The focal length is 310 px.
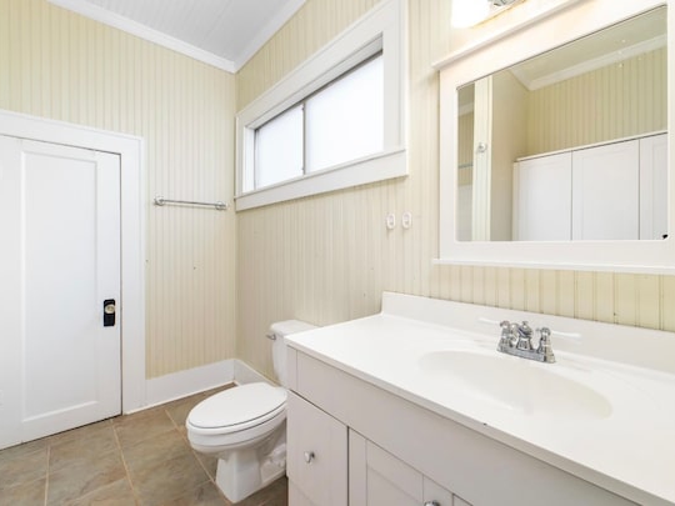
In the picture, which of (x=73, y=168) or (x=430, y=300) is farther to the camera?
(x=73, y=168)

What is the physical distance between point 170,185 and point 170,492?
194 cm

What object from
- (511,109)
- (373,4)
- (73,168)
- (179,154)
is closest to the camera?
(511,109)

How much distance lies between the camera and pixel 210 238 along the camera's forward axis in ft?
8.40

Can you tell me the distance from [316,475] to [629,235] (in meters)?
1.16

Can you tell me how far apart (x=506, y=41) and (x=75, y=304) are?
2.67 meters

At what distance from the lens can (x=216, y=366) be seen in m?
2.57

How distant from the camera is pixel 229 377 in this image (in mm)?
2639

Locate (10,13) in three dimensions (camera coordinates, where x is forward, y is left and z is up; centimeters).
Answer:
(179, 192, 141)

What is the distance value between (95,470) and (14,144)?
1899 millimetres

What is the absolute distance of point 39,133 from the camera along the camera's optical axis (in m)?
1.86

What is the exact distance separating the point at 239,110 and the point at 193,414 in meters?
2.32

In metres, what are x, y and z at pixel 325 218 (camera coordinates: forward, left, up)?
(1.78, 0.07, 0.20)

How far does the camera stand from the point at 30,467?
1.62 m

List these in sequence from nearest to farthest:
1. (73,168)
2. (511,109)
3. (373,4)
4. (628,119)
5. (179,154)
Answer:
(628,119)
(511,109)
(373,4)
(73,168)
(179,154)

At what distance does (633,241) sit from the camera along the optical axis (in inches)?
32.9

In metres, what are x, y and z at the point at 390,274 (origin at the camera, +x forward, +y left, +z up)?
(1.44, -0.25, -0.10)

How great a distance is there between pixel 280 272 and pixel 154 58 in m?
1.86

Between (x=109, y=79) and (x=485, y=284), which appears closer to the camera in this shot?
(x=485, y=284)

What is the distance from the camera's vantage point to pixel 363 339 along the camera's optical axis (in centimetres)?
109

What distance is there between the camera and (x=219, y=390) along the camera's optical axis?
2.51m

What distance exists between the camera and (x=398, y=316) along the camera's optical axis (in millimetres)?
1369

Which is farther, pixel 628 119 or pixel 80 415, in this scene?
pixel 80 415
